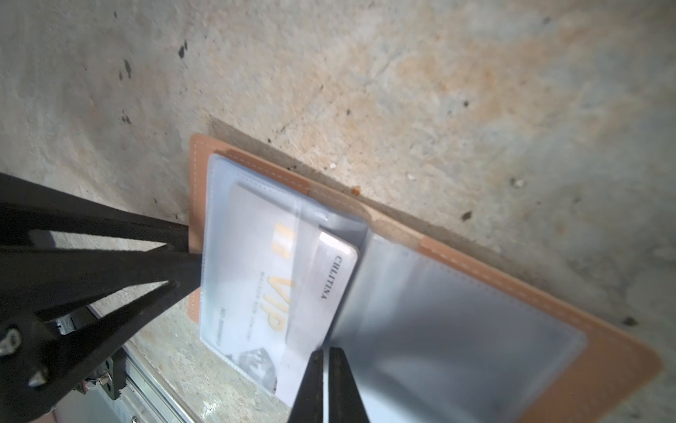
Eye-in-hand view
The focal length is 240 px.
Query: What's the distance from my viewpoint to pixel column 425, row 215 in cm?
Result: 7.7 centimetres
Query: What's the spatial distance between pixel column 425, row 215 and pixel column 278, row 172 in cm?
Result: 5.7 centimetres
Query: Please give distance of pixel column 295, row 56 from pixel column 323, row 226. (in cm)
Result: 5.8 centimetres
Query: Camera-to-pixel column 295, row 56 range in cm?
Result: 8.4 centimetres
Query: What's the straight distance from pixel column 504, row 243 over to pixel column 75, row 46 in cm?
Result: 24.6 centimetres
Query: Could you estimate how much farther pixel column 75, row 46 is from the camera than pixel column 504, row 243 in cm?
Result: 7.8 centimetres
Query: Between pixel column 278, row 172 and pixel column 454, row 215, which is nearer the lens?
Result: pixel column 454, row 215
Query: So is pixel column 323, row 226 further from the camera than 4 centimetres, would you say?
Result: yes
